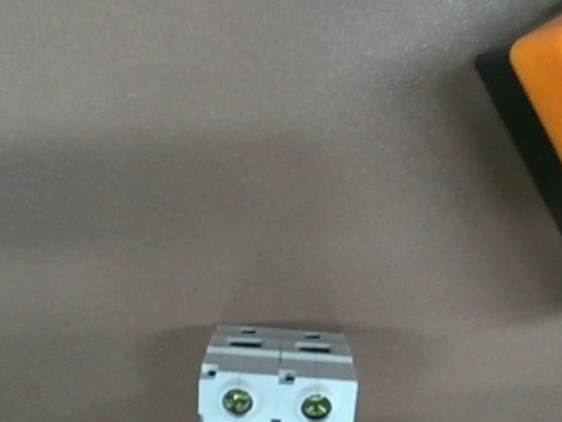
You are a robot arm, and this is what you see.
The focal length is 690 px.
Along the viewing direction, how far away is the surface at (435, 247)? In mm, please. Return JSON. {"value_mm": 189}
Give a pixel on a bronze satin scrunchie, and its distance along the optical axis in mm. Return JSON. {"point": null, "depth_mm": null}
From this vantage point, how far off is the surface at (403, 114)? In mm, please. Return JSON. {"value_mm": 184}
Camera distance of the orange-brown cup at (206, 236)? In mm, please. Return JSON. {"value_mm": null}
